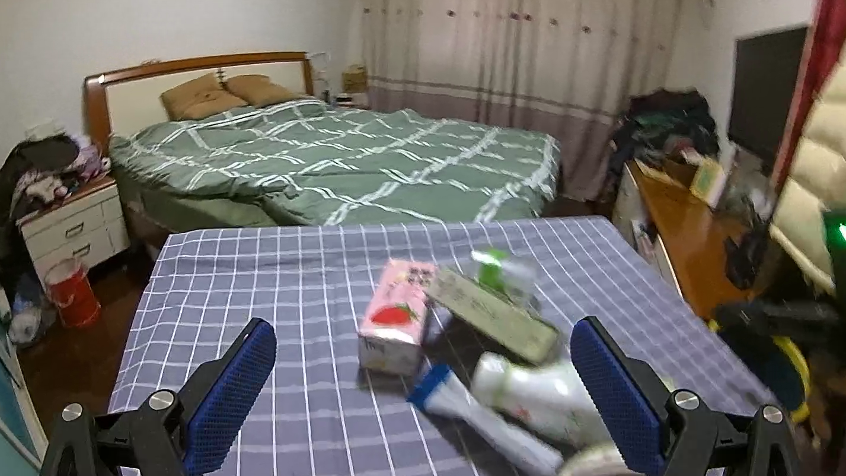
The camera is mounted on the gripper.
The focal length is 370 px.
Compute the depth of the green checked cover in camera coordinates. In cm, please. No need to be exact. Leave out the unit.
Answer:
135
What gripper opening do I need for the pink strawberry tissue pack in cm? No need to be exact. Leave out the unit.
Answer:
5
distance camera the pink strawberry tissue pack
In cm, please. No need to be exact. Leave out the unit.
Answer:
28
